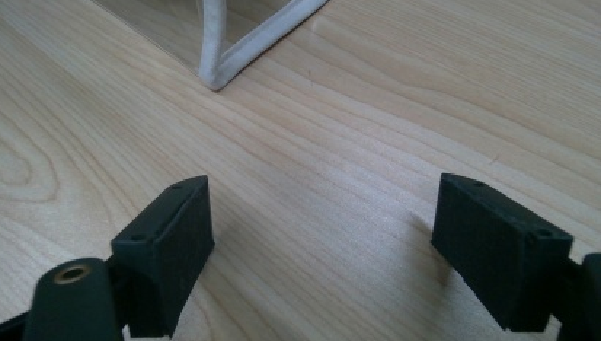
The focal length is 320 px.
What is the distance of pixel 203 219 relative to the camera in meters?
0.093

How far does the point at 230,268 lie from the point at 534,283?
4.14 inches

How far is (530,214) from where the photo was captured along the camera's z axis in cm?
7.3

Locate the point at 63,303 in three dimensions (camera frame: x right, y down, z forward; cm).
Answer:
(-3.9, 2.2, 5.1)

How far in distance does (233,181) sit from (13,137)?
0.121 metres

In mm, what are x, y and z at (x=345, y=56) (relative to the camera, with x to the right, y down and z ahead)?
(27, -68, 189)

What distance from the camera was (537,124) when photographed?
0.543 ft

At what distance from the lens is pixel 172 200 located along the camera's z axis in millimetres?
82

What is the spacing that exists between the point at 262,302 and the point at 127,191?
83mm

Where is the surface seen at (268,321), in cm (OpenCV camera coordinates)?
(-1.3, 6.0, 12.5)

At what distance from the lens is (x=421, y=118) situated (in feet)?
0.552

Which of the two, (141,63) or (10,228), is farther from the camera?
(141,63)

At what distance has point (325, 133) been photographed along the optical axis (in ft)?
0.541

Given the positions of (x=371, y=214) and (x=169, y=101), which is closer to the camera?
(x=371, y=214)

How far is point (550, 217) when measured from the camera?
14.2cm

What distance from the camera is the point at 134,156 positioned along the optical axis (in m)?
0.159

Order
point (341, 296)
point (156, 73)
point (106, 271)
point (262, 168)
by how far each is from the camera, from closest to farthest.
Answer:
point (106, 271) < point (341, 296) < point (262, 168) < point (156, 73)

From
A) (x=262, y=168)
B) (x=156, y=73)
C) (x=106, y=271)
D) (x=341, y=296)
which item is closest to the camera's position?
(x=106, y=271)

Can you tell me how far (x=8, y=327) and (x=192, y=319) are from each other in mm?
74

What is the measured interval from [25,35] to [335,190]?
0.719ft

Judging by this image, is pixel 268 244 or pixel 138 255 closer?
pixel 138 255

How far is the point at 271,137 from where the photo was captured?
164 mm

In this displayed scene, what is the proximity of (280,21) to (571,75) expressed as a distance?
0.557 ft
